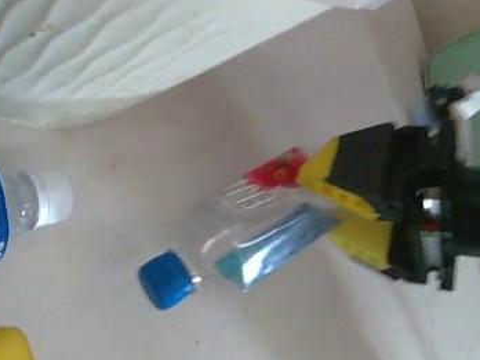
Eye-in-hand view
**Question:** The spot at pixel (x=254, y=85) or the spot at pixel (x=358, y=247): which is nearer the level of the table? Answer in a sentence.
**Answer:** The spot at pixel (x=254, y=85) is lower.

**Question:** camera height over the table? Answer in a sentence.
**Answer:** The camera is at 33.2 cm.

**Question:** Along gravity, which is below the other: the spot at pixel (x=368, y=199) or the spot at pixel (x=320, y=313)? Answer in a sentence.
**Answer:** The spot at pixel (x=320, y=313) is lower.

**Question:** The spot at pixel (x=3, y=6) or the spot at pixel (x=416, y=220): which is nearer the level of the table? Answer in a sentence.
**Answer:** The spot at pixel (x=3, y=6) is lower.

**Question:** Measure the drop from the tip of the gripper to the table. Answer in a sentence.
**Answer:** The tips are 26.0 cm up.

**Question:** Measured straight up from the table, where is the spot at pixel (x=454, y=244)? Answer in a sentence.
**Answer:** Its height is 17.6 cm.

